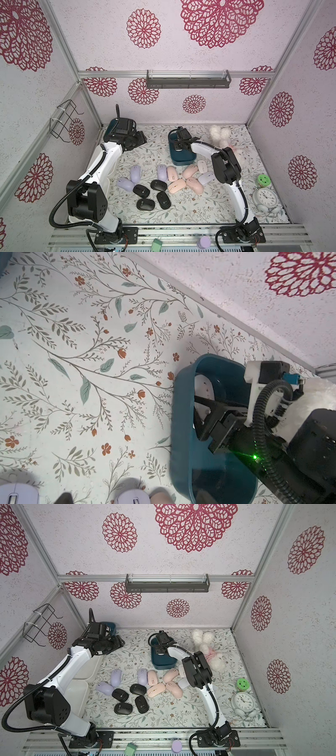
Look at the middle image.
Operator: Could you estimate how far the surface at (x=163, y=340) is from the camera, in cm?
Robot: 37.8 cm
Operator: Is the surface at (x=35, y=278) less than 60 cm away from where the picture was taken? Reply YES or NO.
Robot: YES
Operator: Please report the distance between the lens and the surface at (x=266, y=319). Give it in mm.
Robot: 567 mm
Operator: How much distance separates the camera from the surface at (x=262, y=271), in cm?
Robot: 44.0 cm
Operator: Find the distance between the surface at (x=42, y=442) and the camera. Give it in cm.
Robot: 22.7 cm
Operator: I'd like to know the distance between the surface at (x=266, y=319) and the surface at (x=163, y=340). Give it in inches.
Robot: 13.1 in
